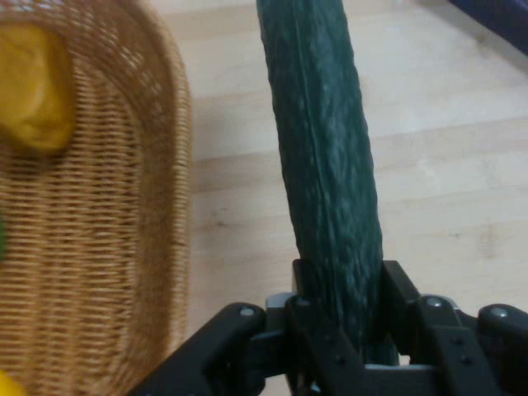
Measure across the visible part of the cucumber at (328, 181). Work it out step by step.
Real size ≈ 2.9 cm
Edges: (286, 188), (372, 174)
Size in pixels = √((372 - 286)² + (188 - 174)²) = 87 px
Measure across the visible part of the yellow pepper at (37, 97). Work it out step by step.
Real size ≈ 8.2 cm
Edges: (37, 25), (37, 155)
Size in pixels = 155 - 25 = 130 px
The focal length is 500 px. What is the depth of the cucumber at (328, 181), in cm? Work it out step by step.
Depth = focal length · real size / size in pixels = 500 · 2.9 / 87 = 16.7 cm
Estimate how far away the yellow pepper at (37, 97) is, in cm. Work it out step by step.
Depth = focal length · real size / size in pixels = 500 · 8.2 / 130 = 31.5 cm
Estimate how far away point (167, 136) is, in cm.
29.8
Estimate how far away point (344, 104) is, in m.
0.165
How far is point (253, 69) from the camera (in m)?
0.372
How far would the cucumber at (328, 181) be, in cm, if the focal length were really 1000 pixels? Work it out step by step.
Depth = focal length · real size / size in pixels = 1000 · 2.9 / 87 = 33.3 cm
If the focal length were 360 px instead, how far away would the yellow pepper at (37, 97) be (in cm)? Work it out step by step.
Depth = focal length · real size / size in pixels = 360 · 8.2 / 130 = 22.7 cm
